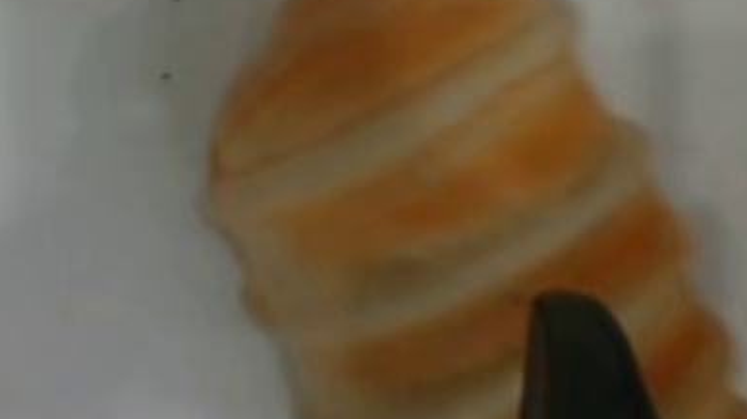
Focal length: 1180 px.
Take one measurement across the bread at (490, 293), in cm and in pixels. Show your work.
Physical size ~ 6.8 cm
Edges: (288, 382), (675, 213)
Size in the image = sqrt((675 - 288)**2 + (382 - 213)**2) = 422 px
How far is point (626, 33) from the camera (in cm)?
21.2
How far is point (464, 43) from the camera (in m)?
0.170
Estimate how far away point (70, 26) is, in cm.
19.1
